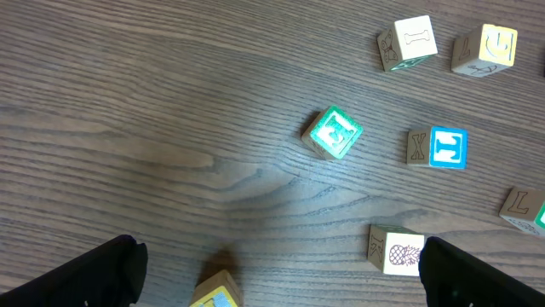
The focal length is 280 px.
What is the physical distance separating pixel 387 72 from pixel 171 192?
0.21 m

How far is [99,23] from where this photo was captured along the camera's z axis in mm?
218

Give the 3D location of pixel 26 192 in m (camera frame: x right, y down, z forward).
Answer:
(-0.187, 0.029, 0.208)

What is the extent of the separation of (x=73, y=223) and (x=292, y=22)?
0.24 m

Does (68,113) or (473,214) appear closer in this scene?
(68,113)

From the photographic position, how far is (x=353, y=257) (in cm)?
23.1

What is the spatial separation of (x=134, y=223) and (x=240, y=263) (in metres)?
0.09

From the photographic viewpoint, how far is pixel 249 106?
22.8 cm

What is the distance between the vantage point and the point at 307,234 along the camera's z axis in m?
0.23

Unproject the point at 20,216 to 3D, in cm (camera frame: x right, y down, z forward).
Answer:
(-19.1, 4.7, 20.6)

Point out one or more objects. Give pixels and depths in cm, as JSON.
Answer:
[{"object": "yellow-and-blue cube", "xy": [216, 292], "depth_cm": 18.9}]

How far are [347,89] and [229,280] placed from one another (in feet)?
0.59

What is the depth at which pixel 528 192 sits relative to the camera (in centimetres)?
23.3

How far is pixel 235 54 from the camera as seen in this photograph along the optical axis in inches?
8.99

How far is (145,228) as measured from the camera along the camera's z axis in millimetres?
215

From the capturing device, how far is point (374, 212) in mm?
234
